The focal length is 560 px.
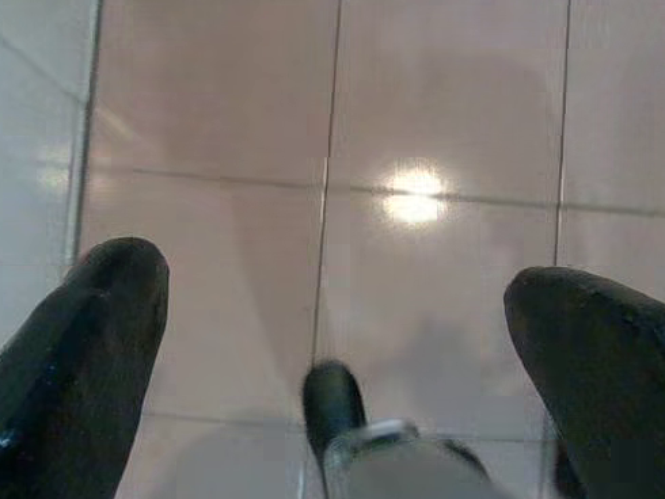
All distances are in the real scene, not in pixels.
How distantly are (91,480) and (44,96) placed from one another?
589 millimetres

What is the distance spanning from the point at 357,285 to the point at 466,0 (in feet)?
1.25

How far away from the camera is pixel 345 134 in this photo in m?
0.67

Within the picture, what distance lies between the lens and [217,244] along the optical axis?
0.65m

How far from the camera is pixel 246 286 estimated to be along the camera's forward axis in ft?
2.13

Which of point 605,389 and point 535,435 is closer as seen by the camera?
point 605,389

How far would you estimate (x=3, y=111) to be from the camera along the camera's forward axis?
0.47m

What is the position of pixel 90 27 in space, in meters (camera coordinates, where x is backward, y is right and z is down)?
(-0.639, -0.288, -0.264)

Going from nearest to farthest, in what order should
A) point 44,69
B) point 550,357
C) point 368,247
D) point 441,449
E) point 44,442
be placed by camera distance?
point 44,442
point 550,357
point 441,449
point 44,69
point 368,247

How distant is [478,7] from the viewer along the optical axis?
69.0cm

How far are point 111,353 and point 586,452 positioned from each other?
0.229ft

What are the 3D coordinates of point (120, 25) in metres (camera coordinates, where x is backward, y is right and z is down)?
(-0.644, -0.254, -0.269)

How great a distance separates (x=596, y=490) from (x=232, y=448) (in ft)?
2.02

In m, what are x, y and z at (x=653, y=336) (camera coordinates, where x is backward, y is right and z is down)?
(-0.070, 0.040, 0.011)

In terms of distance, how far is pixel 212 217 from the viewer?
0.65 m

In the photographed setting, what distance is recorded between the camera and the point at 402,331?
0.67 metres

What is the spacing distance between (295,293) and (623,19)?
544 millimetres

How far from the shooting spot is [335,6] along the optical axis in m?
0.68

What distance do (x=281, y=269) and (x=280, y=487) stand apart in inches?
10.13

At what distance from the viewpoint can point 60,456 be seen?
0.199ft

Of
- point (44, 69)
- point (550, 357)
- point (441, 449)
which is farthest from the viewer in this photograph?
point (44, 69)

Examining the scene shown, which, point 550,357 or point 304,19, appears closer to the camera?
point 550,357

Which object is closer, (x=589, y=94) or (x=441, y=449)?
(x=441, y=449)
